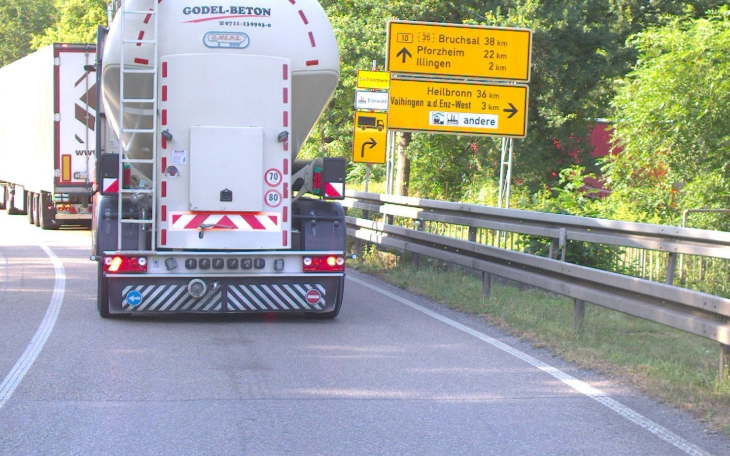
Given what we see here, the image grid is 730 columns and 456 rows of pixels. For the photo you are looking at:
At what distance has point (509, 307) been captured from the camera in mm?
18780

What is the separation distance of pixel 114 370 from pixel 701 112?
674 inches

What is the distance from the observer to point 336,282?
16.8 meters

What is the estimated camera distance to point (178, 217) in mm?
16662

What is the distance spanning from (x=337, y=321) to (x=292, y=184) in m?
1.62

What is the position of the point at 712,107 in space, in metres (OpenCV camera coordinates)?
(5.86, -2.03, 28.53)

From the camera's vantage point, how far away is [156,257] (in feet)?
54.6

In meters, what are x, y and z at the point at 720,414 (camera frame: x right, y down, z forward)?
(2.23, 1.16, 10.60)

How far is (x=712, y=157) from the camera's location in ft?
95.6

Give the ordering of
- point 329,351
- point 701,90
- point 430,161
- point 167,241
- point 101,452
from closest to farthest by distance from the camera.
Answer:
point 101,452 < point 329,351 < point 167,241 < point 701,90 < point 430,161

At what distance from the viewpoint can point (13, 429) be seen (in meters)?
10.0

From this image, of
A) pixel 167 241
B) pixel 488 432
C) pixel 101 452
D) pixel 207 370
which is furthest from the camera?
pixel 167 241

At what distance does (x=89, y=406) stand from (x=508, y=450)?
2994 mm

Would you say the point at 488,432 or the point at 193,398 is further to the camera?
the point at 193,398

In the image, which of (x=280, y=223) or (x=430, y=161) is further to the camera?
(x=430, y=161)

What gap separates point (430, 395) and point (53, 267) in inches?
553

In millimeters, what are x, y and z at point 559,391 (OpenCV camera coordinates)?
(1386, 1163, 12084)

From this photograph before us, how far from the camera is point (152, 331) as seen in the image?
53.5ft

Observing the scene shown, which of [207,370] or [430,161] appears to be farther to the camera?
[430,161]

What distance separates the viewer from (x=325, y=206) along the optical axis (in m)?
17.4

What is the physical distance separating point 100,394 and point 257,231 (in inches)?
205

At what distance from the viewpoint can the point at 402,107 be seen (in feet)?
95.6

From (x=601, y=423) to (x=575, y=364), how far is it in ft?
10.5
